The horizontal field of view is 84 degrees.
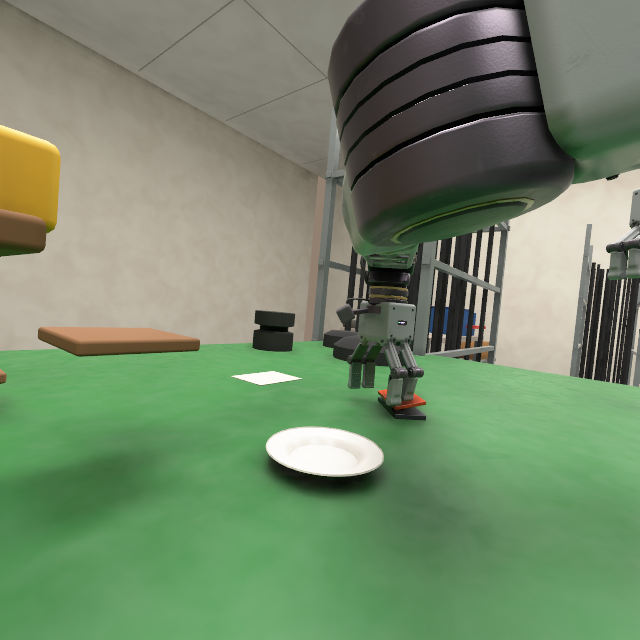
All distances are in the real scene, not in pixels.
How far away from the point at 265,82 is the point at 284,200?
101.76 inches

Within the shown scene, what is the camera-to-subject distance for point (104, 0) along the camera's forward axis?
358.9 cm

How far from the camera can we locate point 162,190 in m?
5.219

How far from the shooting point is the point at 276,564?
0.706ft

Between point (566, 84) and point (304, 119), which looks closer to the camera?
point (566, 84)

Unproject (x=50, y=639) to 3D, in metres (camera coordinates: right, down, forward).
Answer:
(-0.121, 0.143, 0.158)

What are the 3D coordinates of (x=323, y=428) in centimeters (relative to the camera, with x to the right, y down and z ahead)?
(0.4, 12.9, 41.9)

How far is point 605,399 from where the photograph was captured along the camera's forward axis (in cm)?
84.4

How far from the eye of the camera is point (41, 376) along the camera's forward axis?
0.600 meters

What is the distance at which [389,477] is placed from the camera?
0.343 m

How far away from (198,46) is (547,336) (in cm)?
590.0

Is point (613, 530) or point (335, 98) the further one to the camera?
point (613, 530)

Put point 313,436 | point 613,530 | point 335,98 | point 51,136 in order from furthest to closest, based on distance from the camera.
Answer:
point 51,136 → point 313,436 → point 613,530 → point 335,98

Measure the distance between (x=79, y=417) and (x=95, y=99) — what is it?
558.2cm

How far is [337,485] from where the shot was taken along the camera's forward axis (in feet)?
1.045

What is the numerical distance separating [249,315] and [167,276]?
1.758 m

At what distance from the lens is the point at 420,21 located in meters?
0.136

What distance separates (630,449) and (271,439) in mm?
502

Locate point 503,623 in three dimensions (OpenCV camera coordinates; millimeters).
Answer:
(98, 162, 187)

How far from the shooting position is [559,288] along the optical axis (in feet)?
16.385

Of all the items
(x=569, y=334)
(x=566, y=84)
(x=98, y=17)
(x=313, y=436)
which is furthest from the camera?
(x=569, y=334)

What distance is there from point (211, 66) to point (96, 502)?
5.509 meters

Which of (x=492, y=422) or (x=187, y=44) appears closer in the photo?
(x=492, y=422)
